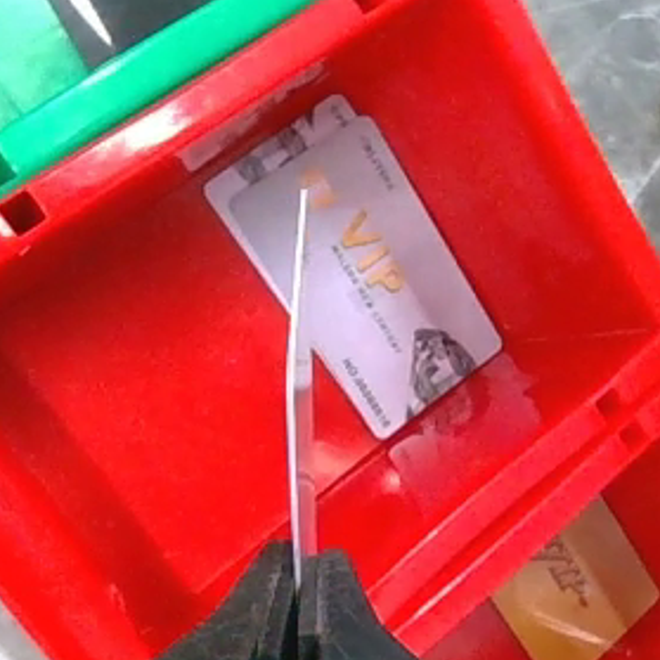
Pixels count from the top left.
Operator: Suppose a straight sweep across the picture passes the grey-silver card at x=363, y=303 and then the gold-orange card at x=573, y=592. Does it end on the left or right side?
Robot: Right
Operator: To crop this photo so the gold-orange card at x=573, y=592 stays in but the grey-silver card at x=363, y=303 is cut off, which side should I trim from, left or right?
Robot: Left
